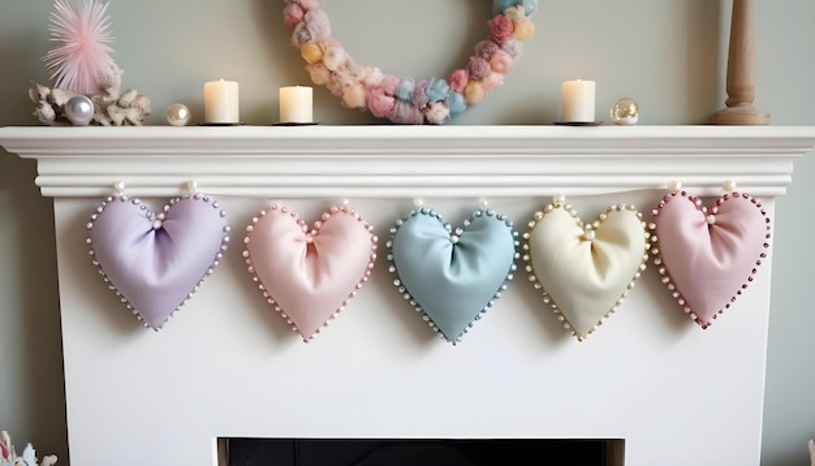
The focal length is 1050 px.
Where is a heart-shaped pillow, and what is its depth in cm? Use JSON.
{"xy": [156, 251], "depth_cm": 168.1}
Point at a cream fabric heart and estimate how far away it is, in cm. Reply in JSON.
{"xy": [585, 262], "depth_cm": 166.6}
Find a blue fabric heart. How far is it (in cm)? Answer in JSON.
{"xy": [452, 266], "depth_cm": 167.1}
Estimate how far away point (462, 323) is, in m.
1.690
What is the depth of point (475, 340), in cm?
173.6
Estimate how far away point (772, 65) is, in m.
1.743
